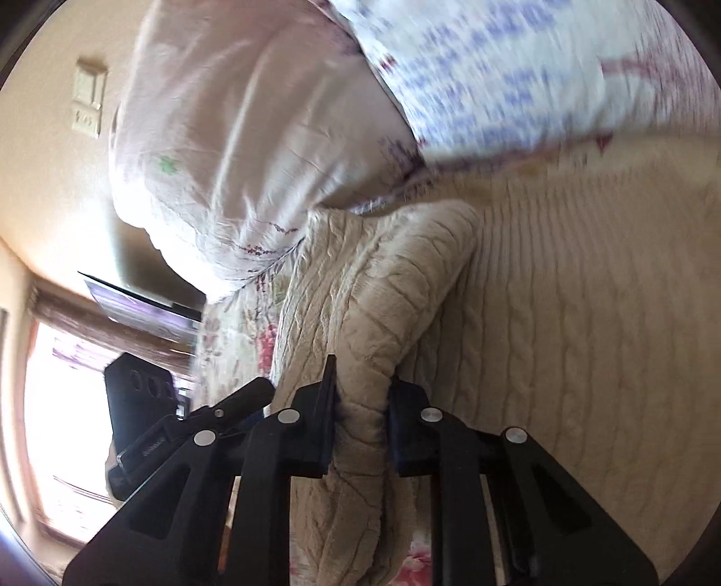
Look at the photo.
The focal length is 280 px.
Q1. Tell me the distance from the viewpoint to pixel [547, 129]. A rough figure will do. Write numbers in words.
A1. twelve centimetres

Q2. Which is nearer to us in this shot, pixel [409, 319] or pixel [220, 132]?
A2. pixel [409, 319]

Q3. Is pixel [231, 194] or pixel [249, 465] the nearer one?
A3. pixel [249, 465]

Q4. Pixel [467, 433] — depth? A rough figure will do. Write numbers in words.
A4. seven centimetres

Q5. Measure pixel [467, 433] to pixel [220, 132], straight line. A rough figure will do. Write numbers in words.
A5. twenty-seven centimetres

Q6. Give me the range from the camera to pixel [166, 330]. A rough figure will do. Write numbers in words.
A6. two hundred four centimetres

Q7. Based on this photo, what's the distance between pixel [249, 465] and pixel [547, 129]? A rough figure will do. Write numbers in words.
A7. twenty-one centimetres

